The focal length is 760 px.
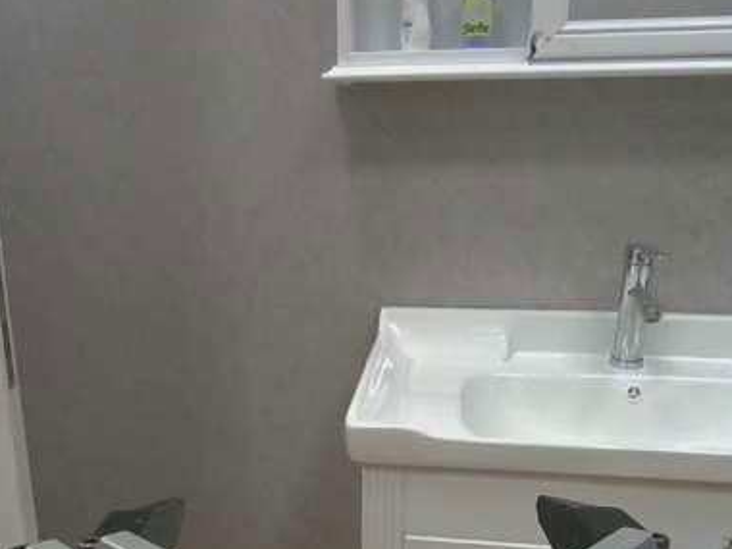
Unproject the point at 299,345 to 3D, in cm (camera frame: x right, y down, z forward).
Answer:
(-11.7, 12.6, 131.4)

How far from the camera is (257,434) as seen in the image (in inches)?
53.26

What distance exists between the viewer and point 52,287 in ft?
4.39

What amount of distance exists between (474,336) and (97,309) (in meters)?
0.67

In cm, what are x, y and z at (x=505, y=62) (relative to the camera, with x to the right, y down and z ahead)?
(19.5, -29.5, 109.5)

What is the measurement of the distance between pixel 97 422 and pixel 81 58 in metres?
0.65

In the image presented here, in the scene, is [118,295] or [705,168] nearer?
[705,168]

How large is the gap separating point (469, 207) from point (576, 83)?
0.800 ft

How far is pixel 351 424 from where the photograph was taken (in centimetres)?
84.2

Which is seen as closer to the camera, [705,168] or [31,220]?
[705,168]

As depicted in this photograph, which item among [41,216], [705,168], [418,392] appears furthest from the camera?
[41,216]

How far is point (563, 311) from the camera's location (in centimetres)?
125.1

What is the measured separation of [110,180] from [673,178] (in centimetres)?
91.8

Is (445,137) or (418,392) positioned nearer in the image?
(418,392)

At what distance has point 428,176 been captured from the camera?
4.070ft

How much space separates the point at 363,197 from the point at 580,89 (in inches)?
14.65

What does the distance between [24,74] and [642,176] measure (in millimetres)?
1028

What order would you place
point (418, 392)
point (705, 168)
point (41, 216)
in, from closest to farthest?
point (418, 392), point (705, 168), point (41, 216)

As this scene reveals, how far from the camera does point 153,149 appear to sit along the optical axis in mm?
1276

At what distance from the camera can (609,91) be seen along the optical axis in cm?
119.0

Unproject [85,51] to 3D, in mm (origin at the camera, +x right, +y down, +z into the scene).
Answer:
(-466, -371, 1257)

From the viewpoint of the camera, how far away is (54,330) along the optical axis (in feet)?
4.44

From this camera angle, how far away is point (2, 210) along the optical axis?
1.24 meters
